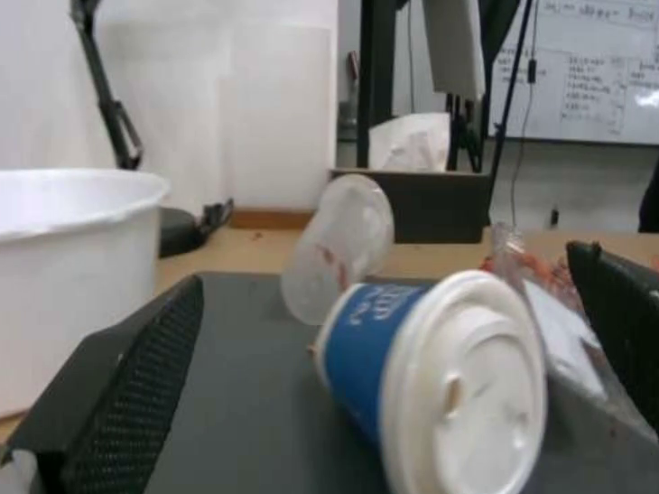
Estimate the distance between the camera and the point at [227, 4]. I need it in inches.

31.4

Estimate the distance between the camera and the point at [115, 398]. I need it in inches.

3.2

Estimate the distance between the camera and the point at [133, 437]. I need it in inches.

3.4

